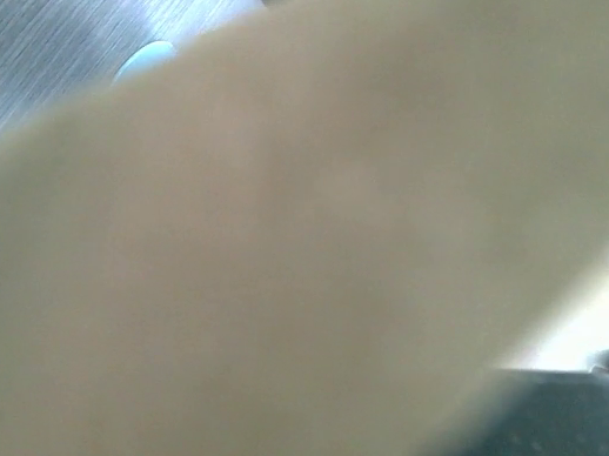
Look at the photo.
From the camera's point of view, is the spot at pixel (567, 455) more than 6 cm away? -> no
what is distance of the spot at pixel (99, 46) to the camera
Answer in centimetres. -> 27.6 cm
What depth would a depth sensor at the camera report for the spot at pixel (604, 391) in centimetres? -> 3.3 cm
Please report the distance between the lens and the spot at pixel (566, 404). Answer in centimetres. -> 3.2 cm
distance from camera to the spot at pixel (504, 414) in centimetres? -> 3.2 cm
